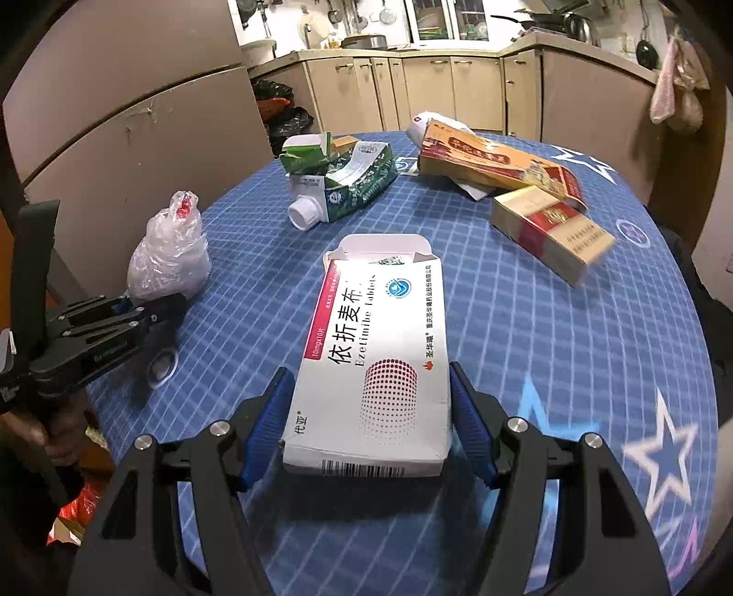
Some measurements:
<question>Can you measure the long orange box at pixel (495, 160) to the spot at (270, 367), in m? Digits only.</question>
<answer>0.247</answer>
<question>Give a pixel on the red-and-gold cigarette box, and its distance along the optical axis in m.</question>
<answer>(549, 229), 0.154 m</answer>
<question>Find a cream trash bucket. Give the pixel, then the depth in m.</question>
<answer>Not in frame</answer>
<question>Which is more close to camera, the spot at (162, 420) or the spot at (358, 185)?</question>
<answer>spot at (162, 420)</answer>
